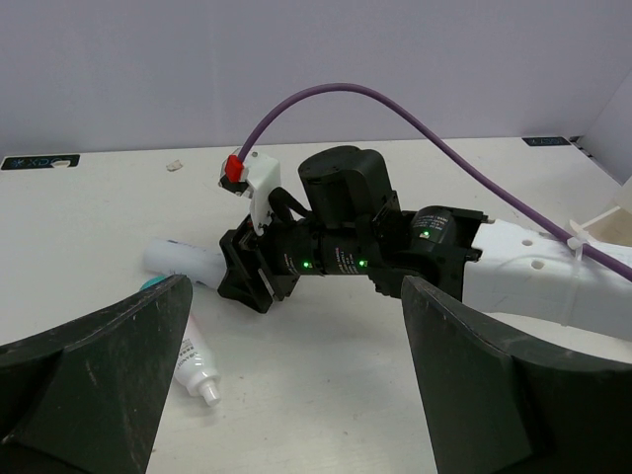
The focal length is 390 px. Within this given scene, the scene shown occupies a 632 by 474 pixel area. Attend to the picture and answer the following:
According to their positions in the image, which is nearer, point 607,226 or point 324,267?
point 324,267

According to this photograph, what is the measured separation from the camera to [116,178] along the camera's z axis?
618 millimetres

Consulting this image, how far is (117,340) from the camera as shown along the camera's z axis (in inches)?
3.72

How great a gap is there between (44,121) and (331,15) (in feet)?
1.567

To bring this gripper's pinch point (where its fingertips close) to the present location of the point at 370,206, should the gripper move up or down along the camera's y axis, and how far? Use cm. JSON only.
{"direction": "up", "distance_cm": 4.4}

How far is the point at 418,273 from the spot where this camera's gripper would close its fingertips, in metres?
0.182

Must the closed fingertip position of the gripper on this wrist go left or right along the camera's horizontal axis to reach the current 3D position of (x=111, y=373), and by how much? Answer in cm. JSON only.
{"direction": "left", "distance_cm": 4.2}

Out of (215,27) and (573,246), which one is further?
(215,27)

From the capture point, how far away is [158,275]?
1.614 ft

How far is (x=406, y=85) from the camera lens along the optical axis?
2.280ft

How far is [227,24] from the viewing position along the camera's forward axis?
562mm

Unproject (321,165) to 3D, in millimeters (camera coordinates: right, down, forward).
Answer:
(11, -63, 322)

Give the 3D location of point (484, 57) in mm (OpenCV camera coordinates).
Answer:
(315, -328, 687)

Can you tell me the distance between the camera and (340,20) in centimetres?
59.1

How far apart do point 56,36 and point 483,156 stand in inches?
29.18

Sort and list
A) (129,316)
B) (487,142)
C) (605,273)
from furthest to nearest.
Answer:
(487,142) > (605,273) > (129,316)

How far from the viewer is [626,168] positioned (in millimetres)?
790

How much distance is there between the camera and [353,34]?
610mm

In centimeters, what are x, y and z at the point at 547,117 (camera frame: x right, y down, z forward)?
(51.0, -26.4, 81.8)

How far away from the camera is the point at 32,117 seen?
59.7 cm

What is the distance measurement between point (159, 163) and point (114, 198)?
0.104 metres

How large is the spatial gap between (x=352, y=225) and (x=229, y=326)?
214 mm

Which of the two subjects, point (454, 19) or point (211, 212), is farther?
point (454, 19)

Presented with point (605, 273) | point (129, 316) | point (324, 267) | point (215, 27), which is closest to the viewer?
point (129, 316)

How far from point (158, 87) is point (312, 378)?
1.625 feet

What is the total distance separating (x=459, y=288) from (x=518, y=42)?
0.601 metres

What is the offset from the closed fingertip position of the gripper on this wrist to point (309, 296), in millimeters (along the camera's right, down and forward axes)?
(7, 55, 349)
